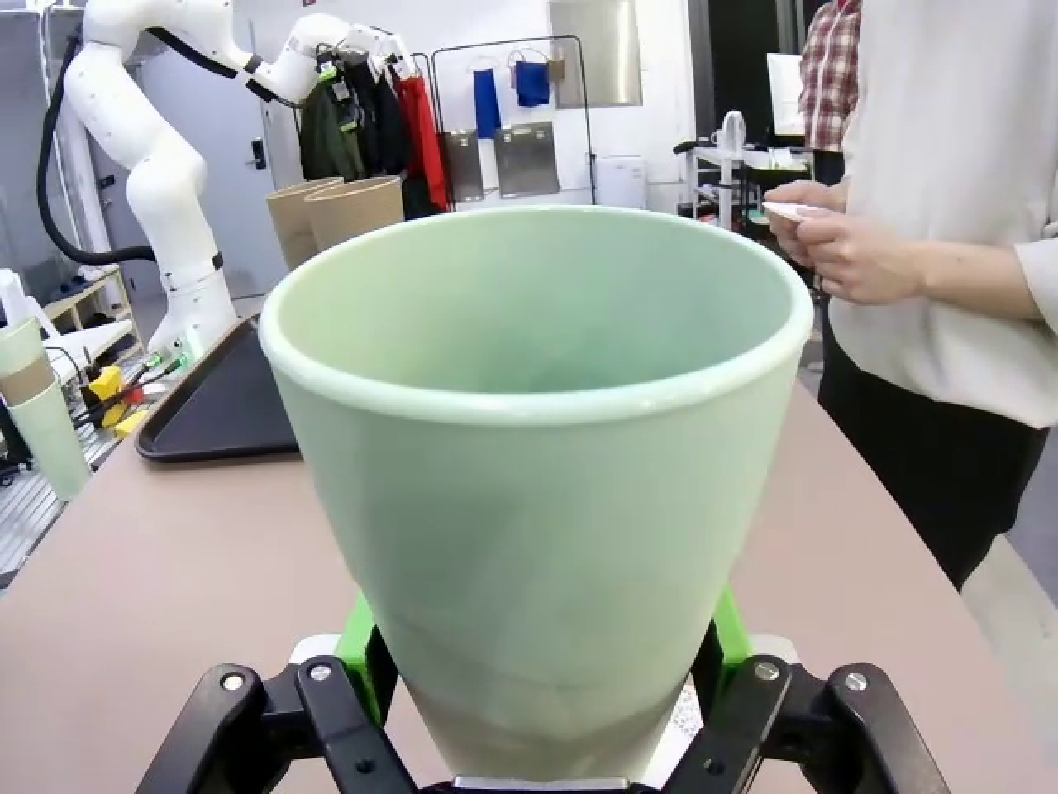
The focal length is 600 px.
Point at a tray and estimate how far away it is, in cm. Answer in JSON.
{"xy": [225, 414], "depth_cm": 47.9}
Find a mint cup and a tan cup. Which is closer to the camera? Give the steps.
Mint cup: at (564, 470), depth: about 6.1 cm
Tan cup: at (347, 210), depth: about 45.5 cm
Depths: 6.1 < 45.5
Closer: mint cup
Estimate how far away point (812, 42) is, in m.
1.619
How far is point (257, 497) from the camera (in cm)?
37.4
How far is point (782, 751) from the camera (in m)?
0.090
